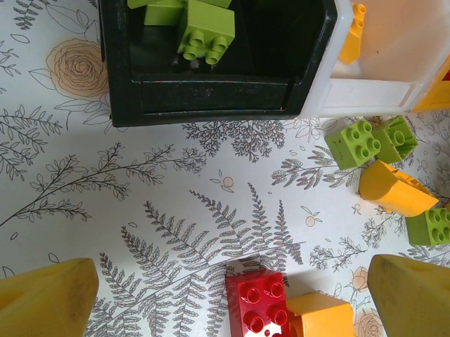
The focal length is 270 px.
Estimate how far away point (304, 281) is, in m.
0.20
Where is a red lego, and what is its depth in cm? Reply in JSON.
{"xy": [256, 296], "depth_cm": 16.0}
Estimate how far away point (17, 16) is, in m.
0.16
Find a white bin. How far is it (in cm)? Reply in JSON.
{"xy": [405, 48], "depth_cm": 22.6}
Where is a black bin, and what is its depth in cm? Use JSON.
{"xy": [261, 80], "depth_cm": 16.4}
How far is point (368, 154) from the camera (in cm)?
21.6
